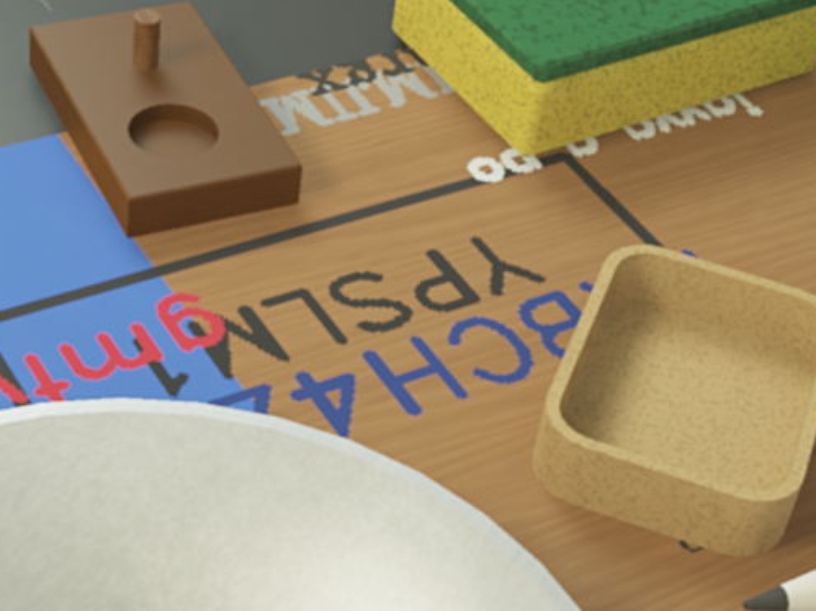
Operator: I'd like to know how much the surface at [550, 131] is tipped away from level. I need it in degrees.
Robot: 90
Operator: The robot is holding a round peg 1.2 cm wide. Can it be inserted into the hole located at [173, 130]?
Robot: Yes.
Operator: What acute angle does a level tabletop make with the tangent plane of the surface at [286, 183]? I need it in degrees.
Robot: 90
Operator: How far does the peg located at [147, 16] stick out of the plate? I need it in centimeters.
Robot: 1.3
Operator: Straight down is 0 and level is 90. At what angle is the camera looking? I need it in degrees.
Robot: 49
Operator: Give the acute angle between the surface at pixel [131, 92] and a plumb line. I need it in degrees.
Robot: 90
